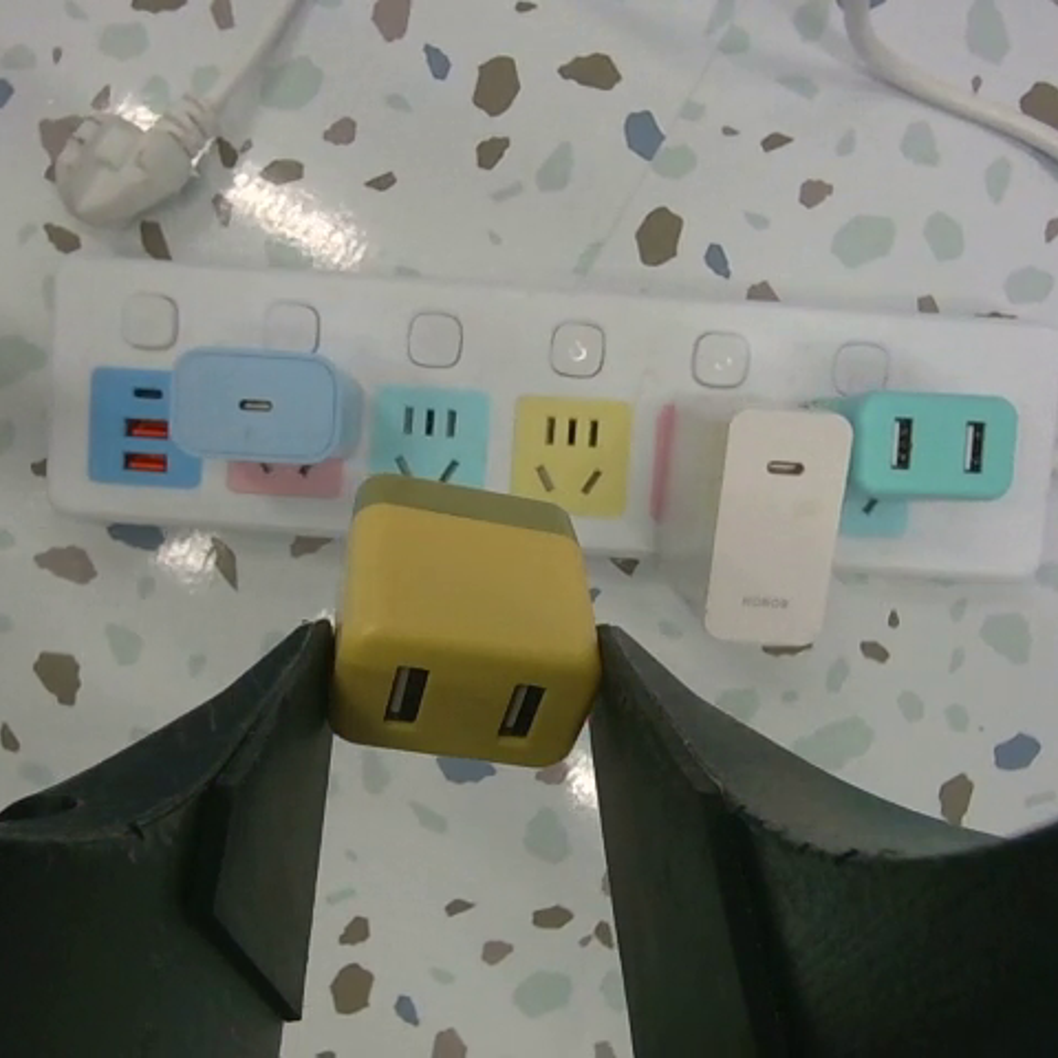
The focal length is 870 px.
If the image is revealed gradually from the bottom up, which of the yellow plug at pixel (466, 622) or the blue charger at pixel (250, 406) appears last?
The blue charger
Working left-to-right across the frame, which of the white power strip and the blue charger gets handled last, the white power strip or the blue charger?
The white power strip
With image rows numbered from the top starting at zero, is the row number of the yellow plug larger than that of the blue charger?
Yes
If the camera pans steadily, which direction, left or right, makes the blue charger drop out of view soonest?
Right
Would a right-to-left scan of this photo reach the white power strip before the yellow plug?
Yes
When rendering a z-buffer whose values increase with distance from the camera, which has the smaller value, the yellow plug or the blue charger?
The yellow plug
